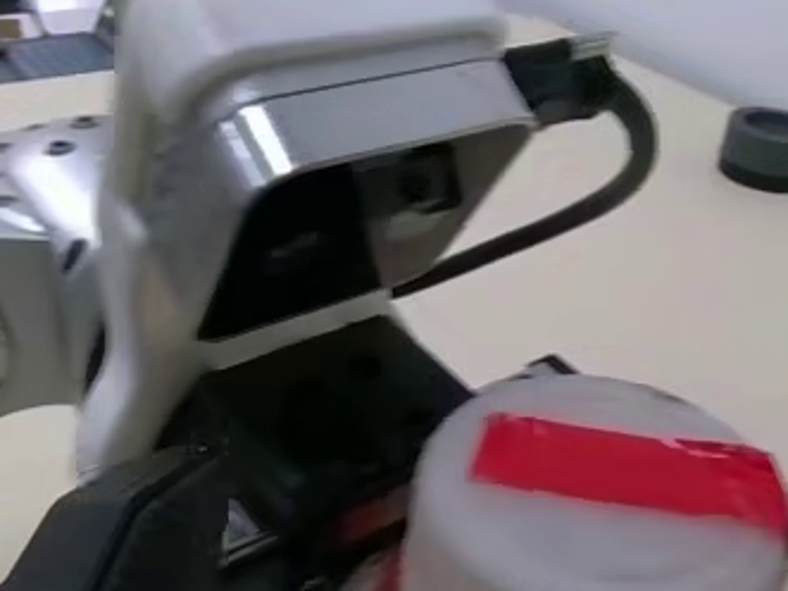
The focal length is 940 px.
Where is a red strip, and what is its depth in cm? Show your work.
Pixel: (677, 475)
Edges: (481, 437), (786, 499)
Span in the image = √((786 − 481)² + (499 − 437)²) = 311 px
Real span ≈ 3.4 cm
Depth = focal length × real span ÷ span in the image = 940 × 3.4 ÷ 311 = 10.3 cm
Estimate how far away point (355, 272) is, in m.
0.15
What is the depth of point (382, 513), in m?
0.14
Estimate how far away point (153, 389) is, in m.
0.15
